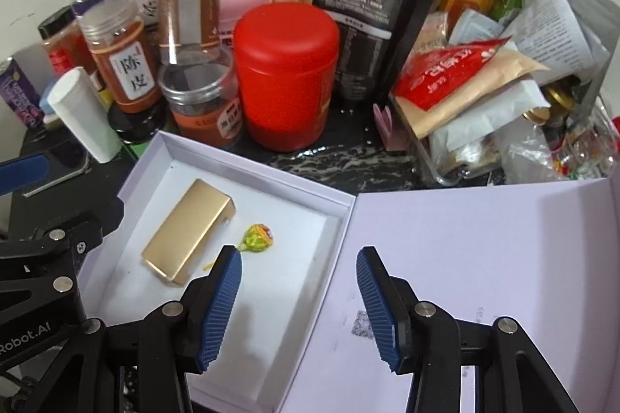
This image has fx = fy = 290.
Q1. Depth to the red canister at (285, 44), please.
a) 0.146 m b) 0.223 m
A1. b)

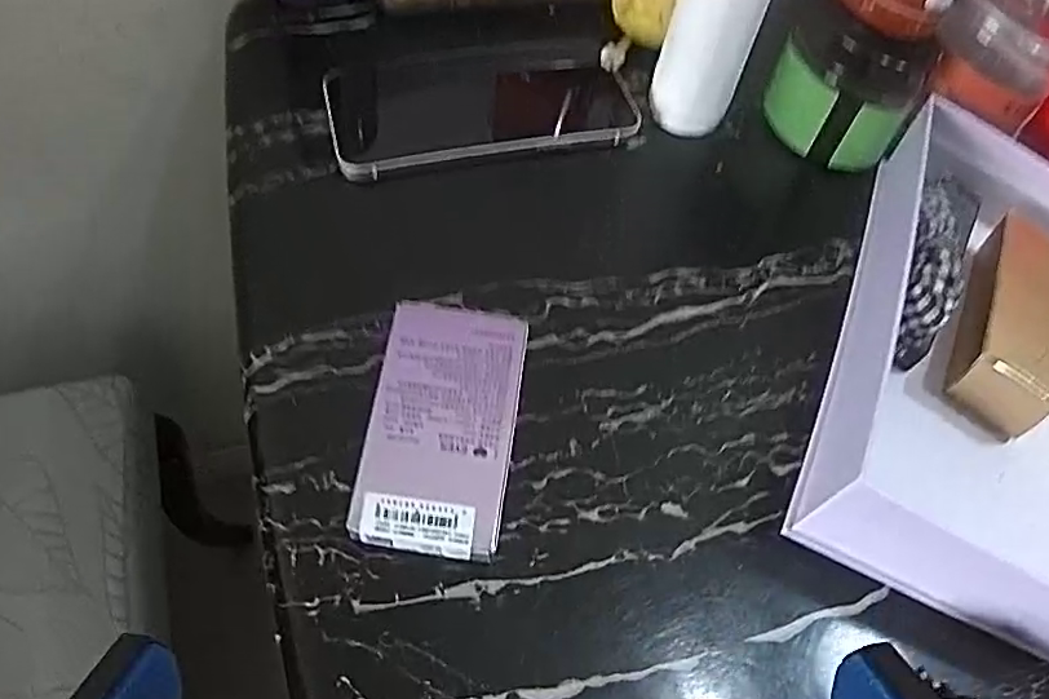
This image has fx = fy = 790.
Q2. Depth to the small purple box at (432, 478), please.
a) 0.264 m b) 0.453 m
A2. a)

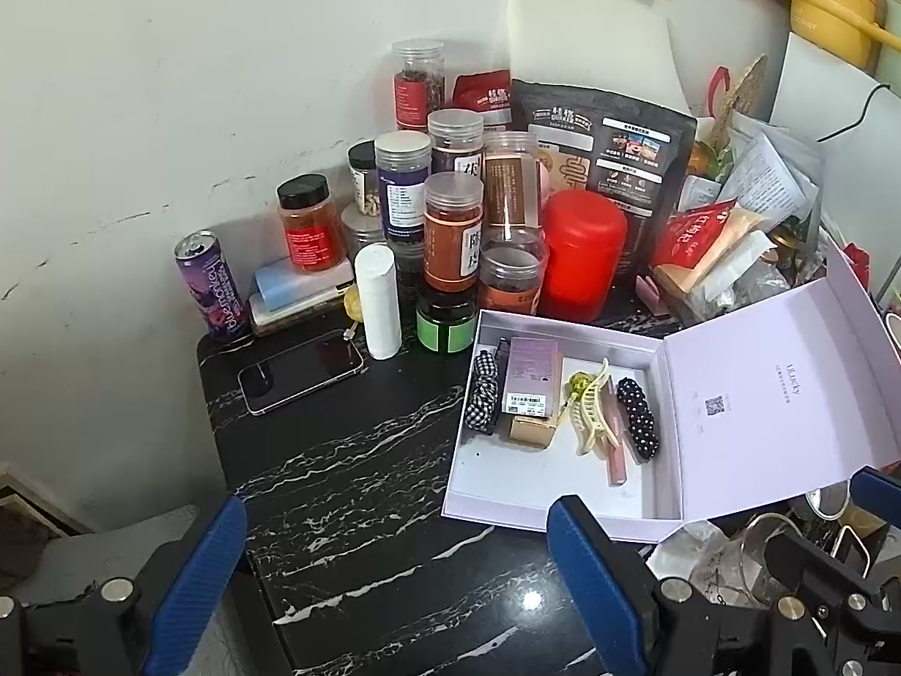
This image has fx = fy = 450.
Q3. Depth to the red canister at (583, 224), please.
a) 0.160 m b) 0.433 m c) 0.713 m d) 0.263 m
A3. b)

